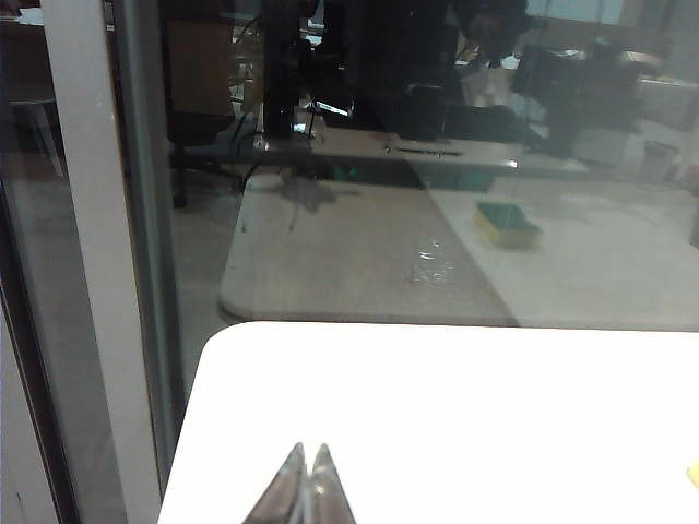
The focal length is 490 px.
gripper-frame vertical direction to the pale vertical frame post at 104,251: down
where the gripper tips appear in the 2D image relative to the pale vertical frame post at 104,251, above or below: below
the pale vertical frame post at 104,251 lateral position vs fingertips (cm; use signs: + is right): -18.2
